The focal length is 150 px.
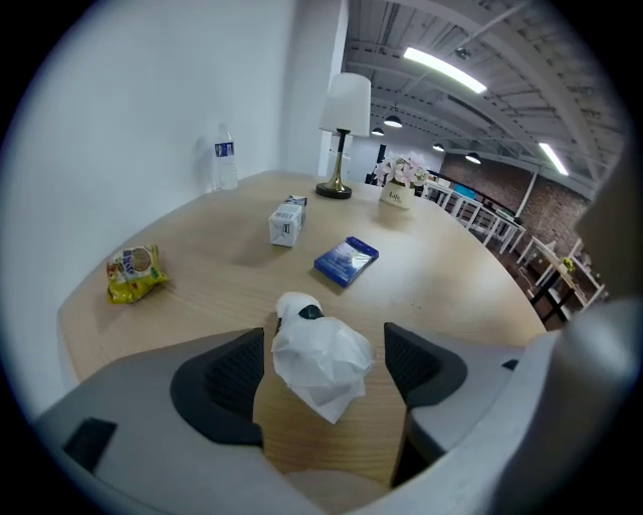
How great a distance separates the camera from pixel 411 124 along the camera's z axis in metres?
4.05

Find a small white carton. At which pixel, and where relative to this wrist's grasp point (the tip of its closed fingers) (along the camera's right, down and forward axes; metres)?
[288, 221], offset (-0.059, -0.103, 0.113)

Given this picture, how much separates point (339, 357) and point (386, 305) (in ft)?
0.42

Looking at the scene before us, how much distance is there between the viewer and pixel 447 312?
0.568 ft

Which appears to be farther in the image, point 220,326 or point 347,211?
point 347,211

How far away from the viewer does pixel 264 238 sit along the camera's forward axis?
0.26 metres

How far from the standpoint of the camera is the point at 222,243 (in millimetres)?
230

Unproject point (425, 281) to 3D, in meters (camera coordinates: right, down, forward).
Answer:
(0.169, 0.044, 0.221)

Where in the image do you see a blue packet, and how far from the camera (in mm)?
(346, 259), 223 mm

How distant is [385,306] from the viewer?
0.18 metres

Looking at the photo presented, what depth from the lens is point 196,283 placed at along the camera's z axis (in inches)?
6.38

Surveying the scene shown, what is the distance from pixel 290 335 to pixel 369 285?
0.484 ft

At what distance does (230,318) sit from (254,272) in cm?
7.1

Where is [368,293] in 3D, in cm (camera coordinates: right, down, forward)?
(5.9, 5.0, 19.0)

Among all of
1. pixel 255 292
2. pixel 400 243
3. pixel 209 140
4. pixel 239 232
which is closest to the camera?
pixel 255 292

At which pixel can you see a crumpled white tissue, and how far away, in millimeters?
(318, 354), 70 millimeters

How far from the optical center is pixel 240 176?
586 millimetres

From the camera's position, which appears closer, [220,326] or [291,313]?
[291,313]

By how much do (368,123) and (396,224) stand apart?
1.054 ft

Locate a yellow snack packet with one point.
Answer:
[133,274]

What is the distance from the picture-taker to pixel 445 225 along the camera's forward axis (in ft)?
1.51
